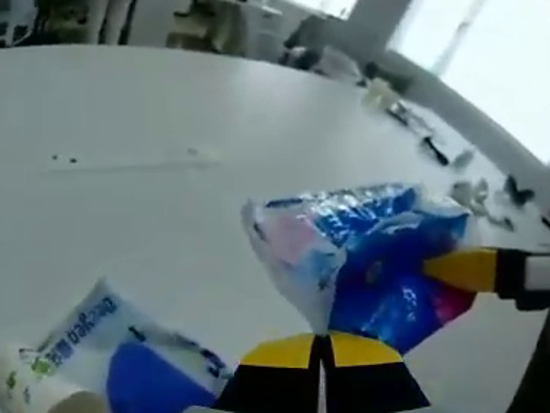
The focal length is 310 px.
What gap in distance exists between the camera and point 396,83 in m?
2.316

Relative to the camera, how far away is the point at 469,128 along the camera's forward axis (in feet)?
6.305

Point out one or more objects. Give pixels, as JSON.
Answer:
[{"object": "blue plastic packet", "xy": [361, 259]}]

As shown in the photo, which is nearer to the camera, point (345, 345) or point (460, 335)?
point (345, 345)

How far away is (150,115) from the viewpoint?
53.4 centimetres

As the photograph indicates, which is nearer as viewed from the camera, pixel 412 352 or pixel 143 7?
pixel 412 352

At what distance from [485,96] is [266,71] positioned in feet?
5.937

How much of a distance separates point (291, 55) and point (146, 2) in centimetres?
159.1

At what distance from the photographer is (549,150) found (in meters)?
1.465

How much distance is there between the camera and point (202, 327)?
0.285m

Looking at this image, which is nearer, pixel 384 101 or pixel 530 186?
pixel 384 101

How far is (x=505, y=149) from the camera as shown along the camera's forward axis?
171.9 cm

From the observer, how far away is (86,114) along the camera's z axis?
466mm

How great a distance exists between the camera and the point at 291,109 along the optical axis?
0.788 metres

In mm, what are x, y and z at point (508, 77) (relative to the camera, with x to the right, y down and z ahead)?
(1659, -948, 1612)

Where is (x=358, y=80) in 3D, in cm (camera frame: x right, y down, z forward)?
(52.6, -81.7, 182.6)

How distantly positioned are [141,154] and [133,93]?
225mm

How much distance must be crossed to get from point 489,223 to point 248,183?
722 millimetres
